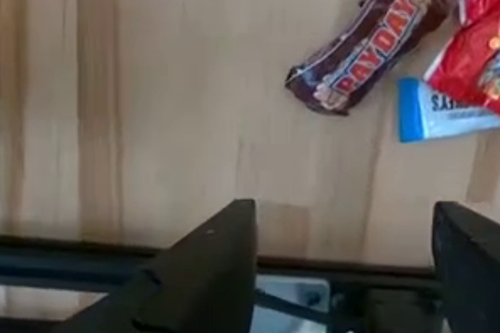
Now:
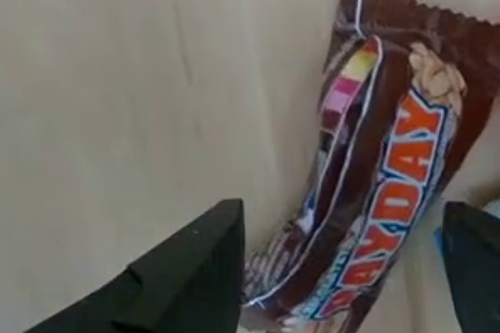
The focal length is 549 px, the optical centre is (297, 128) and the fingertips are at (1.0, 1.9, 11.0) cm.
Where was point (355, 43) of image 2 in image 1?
out of view
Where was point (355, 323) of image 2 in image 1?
[348, 102]
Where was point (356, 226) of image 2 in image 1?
[363, 42]
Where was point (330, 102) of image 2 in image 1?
out of view
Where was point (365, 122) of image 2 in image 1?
out of view
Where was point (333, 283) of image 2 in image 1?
[345, 68]
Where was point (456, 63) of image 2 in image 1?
out of view
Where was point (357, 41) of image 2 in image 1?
out of view
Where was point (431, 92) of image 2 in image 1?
out of view
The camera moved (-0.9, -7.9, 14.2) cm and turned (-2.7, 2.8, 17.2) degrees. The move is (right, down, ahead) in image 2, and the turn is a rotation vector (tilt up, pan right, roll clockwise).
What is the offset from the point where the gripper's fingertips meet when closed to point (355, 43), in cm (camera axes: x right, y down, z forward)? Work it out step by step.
Same point in image 1: out of view, so can't triangulate
Depth by eye ≈ 12.4 cm
Right of the camera = (x - centre x) · depth / focal length = (355 - 297) · 12.4 / 549 = 1.3 cm
Down from the camera = (y - centre y) · depth / focal length = (43 - 128) · 12.4 / 549 = -1.9 cm
From the fingertips = (right, down, depth) - fingertips = (1.3, -1.9, 12.4) - (1.0, 1.9, 11.0) = (0.3, -3.8, 1.4) cm
Would closing now pinch that exact spot? no
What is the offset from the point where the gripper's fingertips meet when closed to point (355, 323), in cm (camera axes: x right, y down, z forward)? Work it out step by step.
Same point in image 1: (348, 102)
Lens distortion: small
Without the rotation = (348, 102) rotated by (2.7, -2.8, -17.2) degrees = (308, 67)
Disparity in y = 67 - 323 = -256 px
Pixels from centre = 67 - 128 = -61 px
Depth = (focal length · move down - pixels from centre · move ahead) / disparity = (549 · (-7.9) - (-61) · 14.2) / (-256) = (-4337.1 - (-866.2)) / (-256) = -3470.9 / (-256) = 13.6 cm
Right of the camera = (x - centre x) · depth / focal length = (355 - 297) · 13.6 / 549 = 1.4 cm
Down from the camera = (y - centre y) · depth / focal length = (323 - 128) · 13.6 / 549 = 4.8 cm
From the fingertips = (right, down, depth) - fingertips = (1.4, 4.8, 13.6) - (1.0, 1.9, 11.0) = (0.4, 2.9, 2.6) cm
Would closing now pinch that exact spot? no
